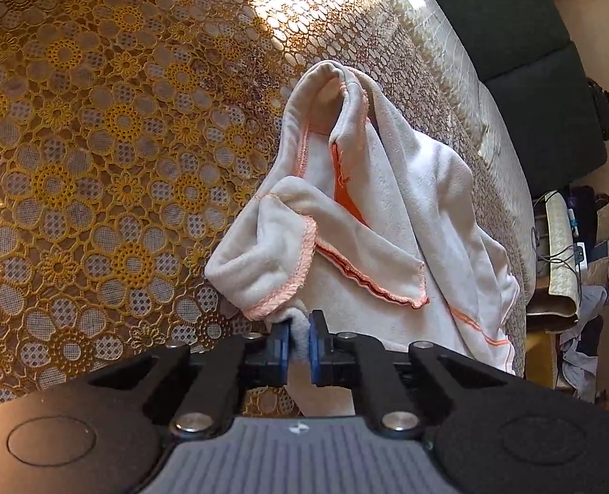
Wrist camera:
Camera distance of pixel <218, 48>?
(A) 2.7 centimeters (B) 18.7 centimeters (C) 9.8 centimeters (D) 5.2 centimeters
(B)

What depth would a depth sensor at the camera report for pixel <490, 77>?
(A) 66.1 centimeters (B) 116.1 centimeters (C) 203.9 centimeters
(B)

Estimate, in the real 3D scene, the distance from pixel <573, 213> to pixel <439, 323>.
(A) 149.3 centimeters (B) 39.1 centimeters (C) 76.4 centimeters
(A)

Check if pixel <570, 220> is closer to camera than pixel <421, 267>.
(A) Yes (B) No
(B)

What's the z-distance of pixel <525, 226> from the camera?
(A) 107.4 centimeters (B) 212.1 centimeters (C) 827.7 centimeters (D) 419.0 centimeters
(A)

